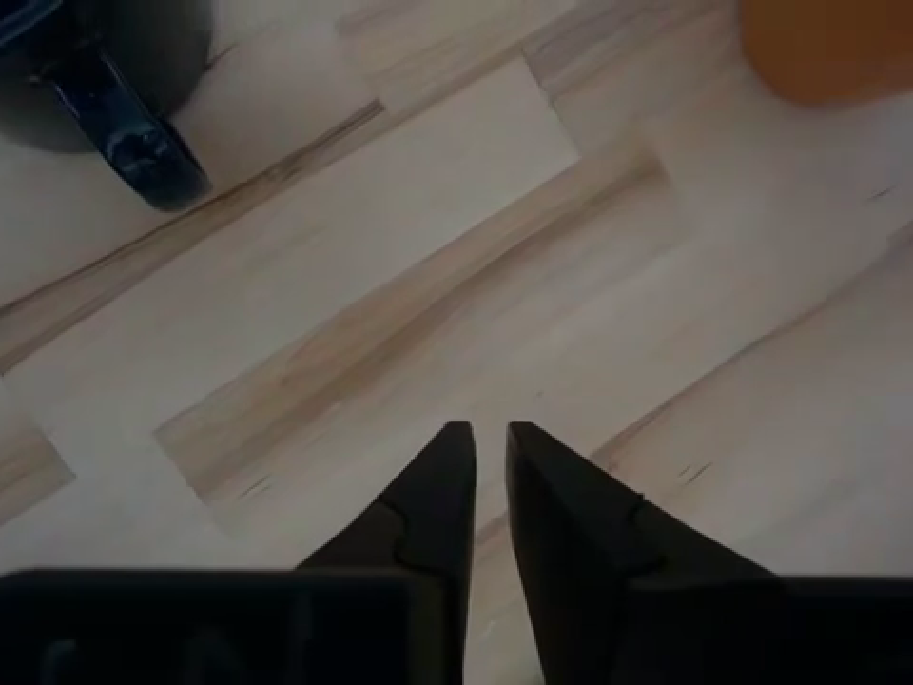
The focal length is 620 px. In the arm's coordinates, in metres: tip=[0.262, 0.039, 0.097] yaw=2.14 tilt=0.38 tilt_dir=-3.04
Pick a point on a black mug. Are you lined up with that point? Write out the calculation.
Black mug: pixel (69, 73)
Spot straight below the gripper: (409, 398)
Offset right in the picture ≈ -0.084 m
Offset up in the picture ≈ 0.080 m
Picture right, in the arm's axes = (cos(yaw), sin(yaw)) = (cos(2.14), sin(2.14)) = (-0.539, 0.842)
Picture up, in the arm's axes = (-sin(yaw), cos(yaw)) = (-0.842, -0.539)
Move = offset right × picture right + offset up × picture up = -0.084 × (-0.539, 0.842) + 0.080 × (-0.842, -0.539) = (-0.022, -0.114) m
New position = tip + move = (0.262, 0.039) + (-0.022, -0.114) = (0.240, -0.075) m
Distance to move = √((-0.022)² + (-0.114)²) = 0.116 m
Lined up (within 0.02 m)? 0.116 ≥ 0.02, so no
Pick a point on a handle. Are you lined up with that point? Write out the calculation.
Handle: pixel (135, 139)
Spot straight below the gripper: (409, 398)
Offset right in the picture ≈ -0.073 m
Offset up in the picture ≈ 0.068 m
Picture right, in the arm's axes = (cos(yaw), sin(yaw)) = (cos(2.14), sin(2.14)) = (-0.539, 0.842)
Picture up, in the arm's axes = (-sin(yaw), cos(yaw)) = (-0.842, -0.539)
Move = offset right × picture right + offset up × picture up = -0.073 × (-0.539, 0.842) + 0.068 × (-0.842, -0.539) = (-0.018, -0.098) m
New position = tip + move = (0.262, 0.039) + (-0.018, -0.098) = (0.244, -0.059) m
Distance to move = √((-0.018)² + (-0.098)²) = 0.100 m
Lined up (within 0.02 m)? 0.100 ≥ 0.02, so no
